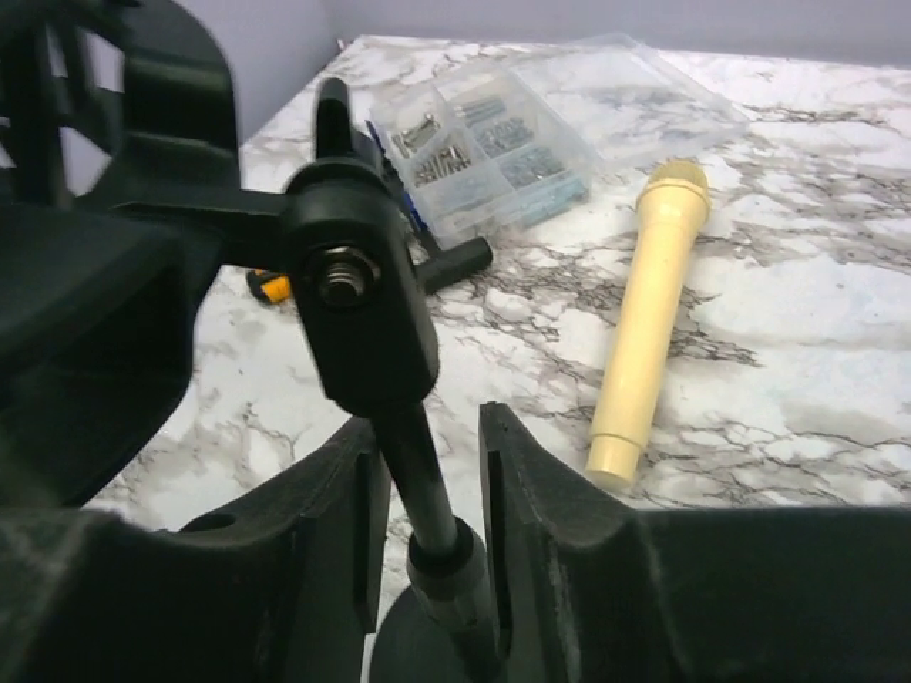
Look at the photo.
[request] Can you tell me the distance from the gripper's fingers to the microphone at x=644, y=320 in cm? Digits only.
[reply] 21.7
